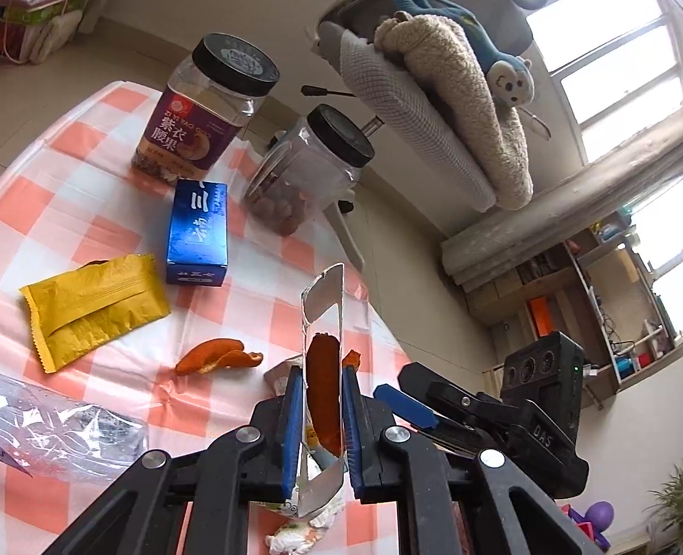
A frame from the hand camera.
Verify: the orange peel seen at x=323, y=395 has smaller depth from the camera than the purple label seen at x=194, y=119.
Yep.
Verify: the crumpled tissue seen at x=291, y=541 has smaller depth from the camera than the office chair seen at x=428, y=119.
Yep.
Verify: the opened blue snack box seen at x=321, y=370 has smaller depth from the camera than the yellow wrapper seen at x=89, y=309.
Yep.
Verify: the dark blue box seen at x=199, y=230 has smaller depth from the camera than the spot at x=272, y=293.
Yep.
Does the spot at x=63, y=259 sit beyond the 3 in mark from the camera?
Yep.
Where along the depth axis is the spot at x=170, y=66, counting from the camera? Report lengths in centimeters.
Approximately 83.2 cm.
